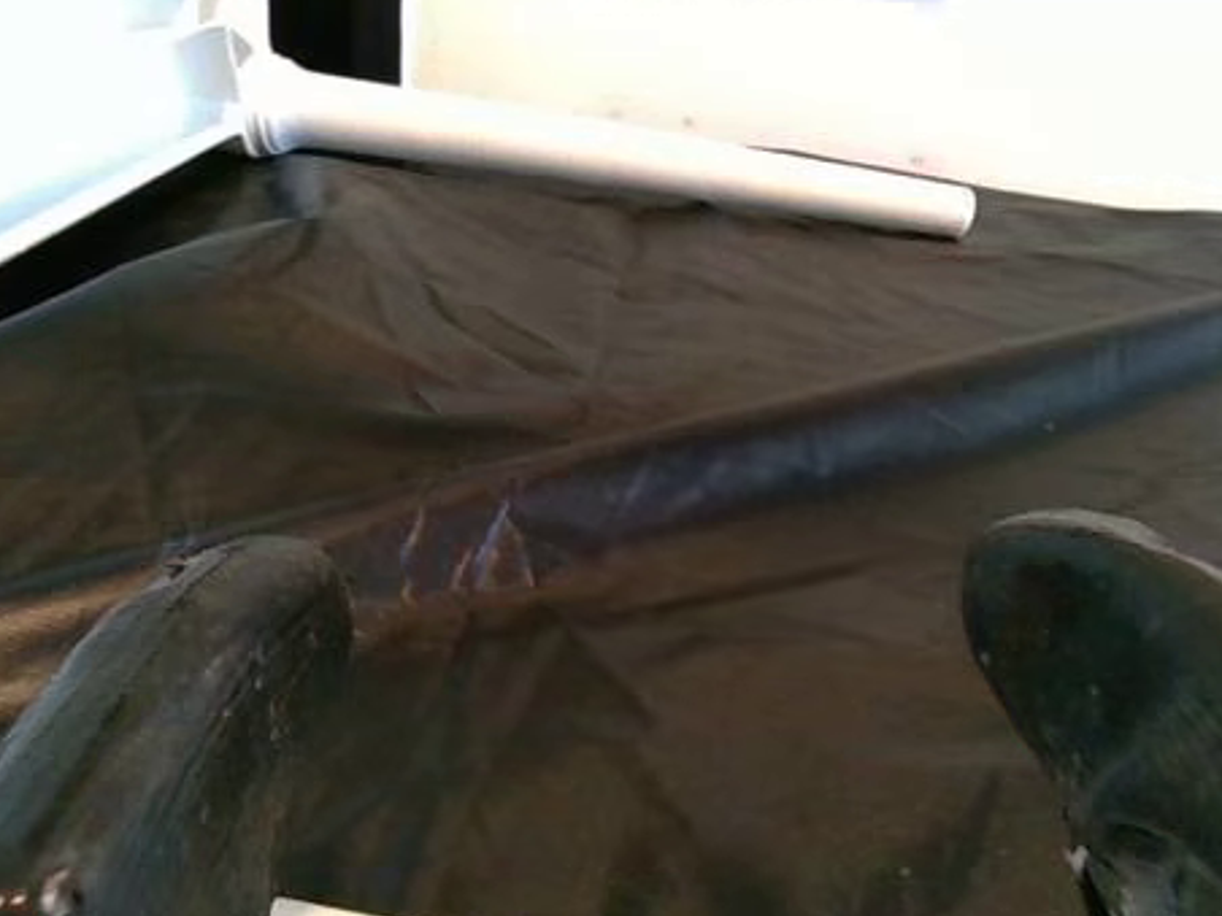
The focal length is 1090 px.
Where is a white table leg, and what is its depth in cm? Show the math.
Pixel: (601, 152)
Edges: (246, 103), (968, 189)
Size in the image = sqrt((968 - 246)^2 + (189 - 103)^2) = 727 px
Actual size: about 37.2 cm
Distance = focal length * actual size / size in the image = 1090 * 37.2 / 727 = 55.8 cm
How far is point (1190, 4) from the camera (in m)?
0.640
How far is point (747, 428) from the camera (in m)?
0.328
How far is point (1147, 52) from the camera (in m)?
0.654
